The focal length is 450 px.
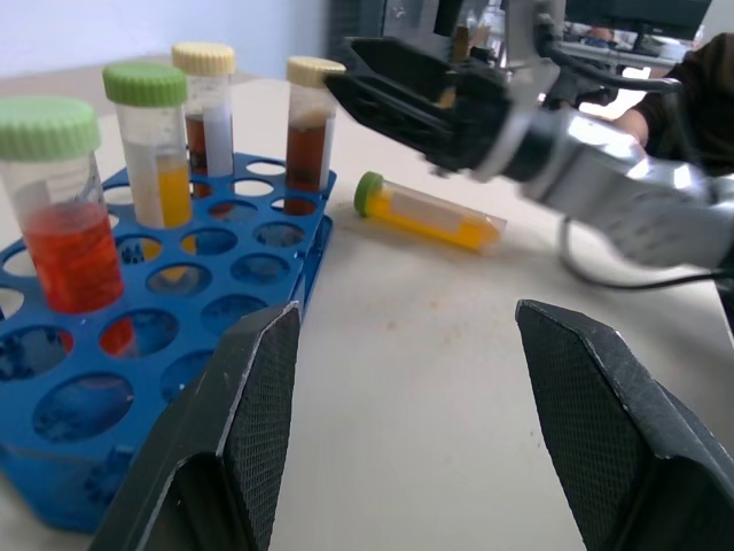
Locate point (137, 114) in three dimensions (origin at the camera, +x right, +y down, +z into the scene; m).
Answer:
(-0.103, -0.073, 0.199)

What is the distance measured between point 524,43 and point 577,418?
0.249 metres

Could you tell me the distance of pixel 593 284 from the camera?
0.324 metres

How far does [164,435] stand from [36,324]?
0.145 metres

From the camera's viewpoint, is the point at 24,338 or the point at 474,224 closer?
the point at 24,338

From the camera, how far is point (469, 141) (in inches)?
10.10

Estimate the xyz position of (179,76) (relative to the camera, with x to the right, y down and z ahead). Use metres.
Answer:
(-0.085, -0.091, 0.202)

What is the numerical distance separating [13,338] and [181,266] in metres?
0.070

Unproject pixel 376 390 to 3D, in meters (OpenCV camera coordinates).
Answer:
(0.004, 0.055, 0.218)

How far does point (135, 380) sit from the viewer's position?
0.503 ft

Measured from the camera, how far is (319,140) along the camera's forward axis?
0.906ft

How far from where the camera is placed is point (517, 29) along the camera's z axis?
0.840ft

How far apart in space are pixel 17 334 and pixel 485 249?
28.6cm

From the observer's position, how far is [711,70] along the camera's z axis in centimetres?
97.0

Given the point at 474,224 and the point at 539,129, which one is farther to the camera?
the point at 474,224

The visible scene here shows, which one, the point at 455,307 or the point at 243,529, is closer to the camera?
the point at 243,529

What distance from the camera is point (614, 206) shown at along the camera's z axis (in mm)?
274

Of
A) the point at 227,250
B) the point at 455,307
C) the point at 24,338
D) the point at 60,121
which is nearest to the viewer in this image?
the point at 60,121

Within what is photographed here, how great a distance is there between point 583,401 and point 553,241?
1.073 ft

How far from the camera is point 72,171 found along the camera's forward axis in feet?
0.491

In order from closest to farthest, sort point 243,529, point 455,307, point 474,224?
1. point 243,529
2. point 455,307
3. point 474,224

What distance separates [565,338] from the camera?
0.259 feet

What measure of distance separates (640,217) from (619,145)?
1.78 inches
